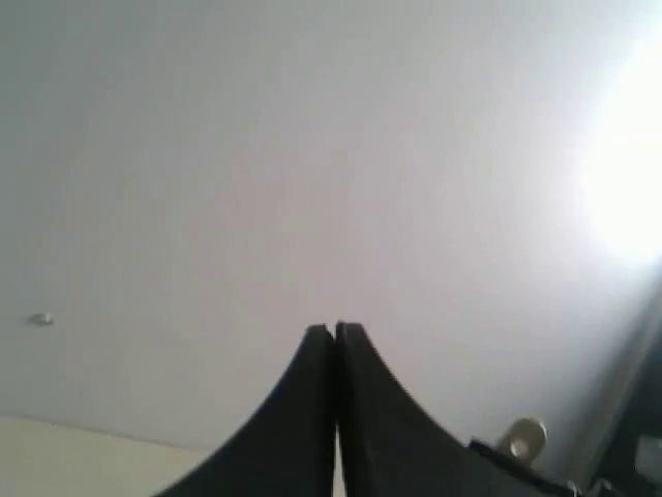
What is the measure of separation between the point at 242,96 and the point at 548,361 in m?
0.884

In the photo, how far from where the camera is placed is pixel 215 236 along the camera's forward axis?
2.159ft

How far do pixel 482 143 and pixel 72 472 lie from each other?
0.732 meters

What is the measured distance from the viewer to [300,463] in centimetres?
6.6

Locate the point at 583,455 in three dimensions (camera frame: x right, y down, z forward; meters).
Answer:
(0.653, 0.588, 1.319)

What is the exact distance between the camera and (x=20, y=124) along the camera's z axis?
1.716ft

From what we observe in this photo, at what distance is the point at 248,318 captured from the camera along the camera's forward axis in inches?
27.85

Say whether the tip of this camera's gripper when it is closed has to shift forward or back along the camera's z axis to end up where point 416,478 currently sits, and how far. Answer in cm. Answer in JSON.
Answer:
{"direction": "back", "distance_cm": 5.9}

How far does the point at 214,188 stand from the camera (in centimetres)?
64.5

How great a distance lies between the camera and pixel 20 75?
0.514 m

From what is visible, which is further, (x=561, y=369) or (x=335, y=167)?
(x=561, y=369)

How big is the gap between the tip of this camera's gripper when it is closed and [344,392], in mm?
26

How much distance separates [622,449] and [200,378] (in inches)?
45.91

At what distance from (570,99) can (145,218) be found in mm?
760

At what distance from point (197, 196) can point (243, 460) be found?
1.942 ft

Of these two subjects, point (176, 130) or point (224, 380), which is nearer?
point (176, 130)

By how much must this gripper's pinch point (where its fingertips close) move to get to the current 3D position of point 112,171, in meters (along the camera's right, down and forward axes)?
(-0.246, -0.093, 0.458)

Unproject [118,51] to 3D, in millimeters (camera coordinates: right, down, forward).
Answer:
(-228, -189, 557)

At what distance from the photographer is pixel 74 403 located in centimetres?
60.6

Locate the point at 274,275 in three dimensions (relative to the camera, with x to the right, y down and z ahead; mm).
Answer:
(-77, 71, 716)

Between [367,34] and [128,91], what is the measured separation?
1.088 feet

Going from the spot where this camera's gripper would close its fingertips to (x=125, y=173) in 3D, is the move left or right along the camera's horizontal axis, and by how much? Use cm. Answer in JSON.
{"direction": "left", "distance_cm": 23.4}

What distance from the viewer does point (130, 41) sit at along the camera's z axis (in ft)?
1.842

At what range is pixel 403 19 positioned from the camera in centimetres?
73.1

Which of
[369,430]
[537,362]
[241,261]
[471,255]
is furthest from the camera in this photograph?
[537,362]

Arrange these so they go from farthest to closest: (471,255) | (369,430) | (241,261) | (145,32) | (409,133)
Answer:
(471,255) → (409,133) → (241,261) → (145,32) → (369,430)

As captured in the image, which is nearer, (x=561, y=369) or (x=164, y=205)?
(x=164, y=205)
